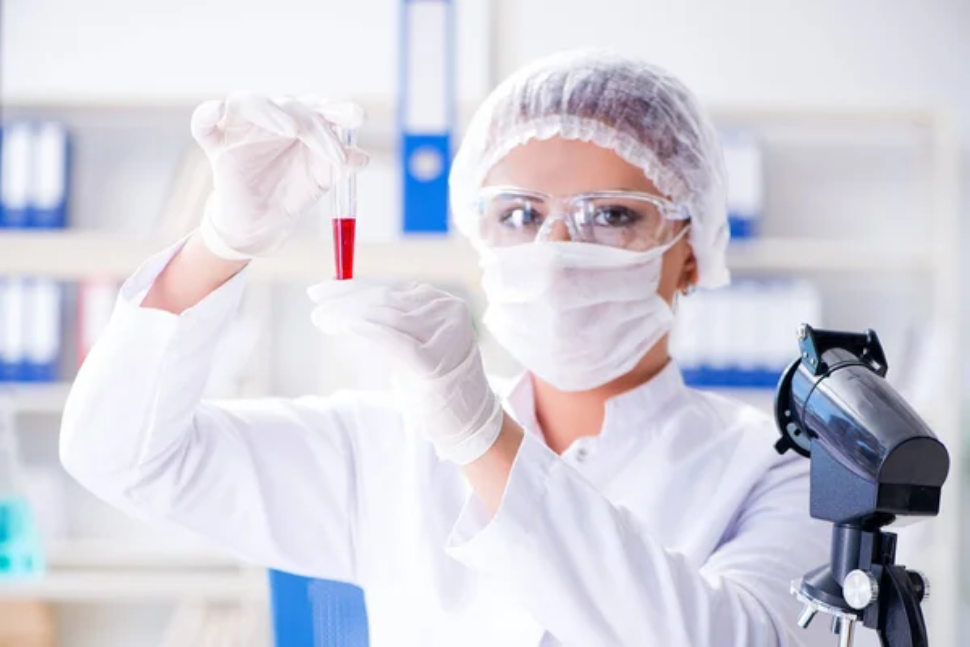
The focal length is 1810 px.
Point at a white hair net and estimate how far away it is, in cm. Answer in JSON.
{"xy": [611, 125], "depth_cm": 167.2}
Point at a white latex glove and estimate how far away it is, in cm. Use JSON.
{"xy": [421, 358], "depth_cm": 133.2}
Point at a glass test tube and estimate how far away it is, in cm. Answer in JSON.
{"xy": [345, 212], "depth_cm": 138.9}
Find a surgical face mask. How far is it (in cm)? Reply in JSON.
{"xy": [576, 309], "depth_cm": 165.0}
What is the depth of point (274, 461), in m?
1.630
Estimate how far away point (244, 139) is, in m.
1.429
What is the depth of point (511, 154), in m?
1.687
